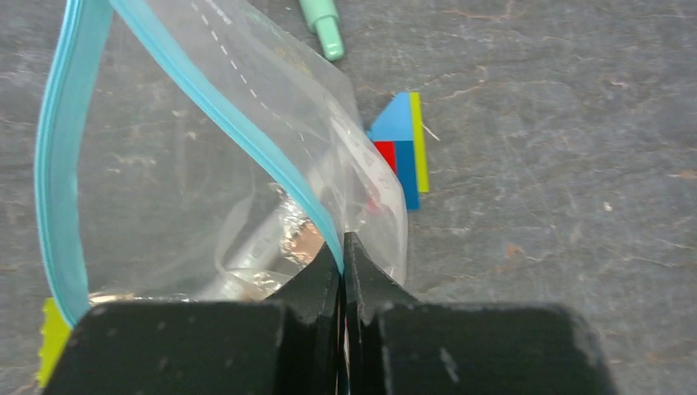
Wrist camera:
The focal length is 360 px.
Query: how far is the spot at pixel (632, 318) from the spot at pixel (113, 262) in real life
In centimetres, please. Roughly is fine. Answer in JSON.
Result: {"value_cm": 51}
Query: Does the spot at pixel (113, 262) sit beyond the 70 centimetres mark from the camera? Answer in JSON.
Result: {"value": false}
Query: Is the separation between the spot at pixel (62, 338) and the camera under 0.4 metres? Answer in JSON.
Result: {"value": true}
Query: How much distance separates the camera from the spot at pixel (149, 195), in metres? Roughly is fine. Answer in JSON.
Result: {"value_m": 0.32}
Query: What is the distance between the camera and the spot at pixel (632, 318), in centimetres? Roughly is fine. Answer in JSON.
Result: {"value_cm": 36}
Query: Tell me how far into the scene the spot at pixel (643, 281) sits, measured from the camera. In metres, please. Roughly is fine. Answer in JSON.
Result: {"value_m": 0.37}
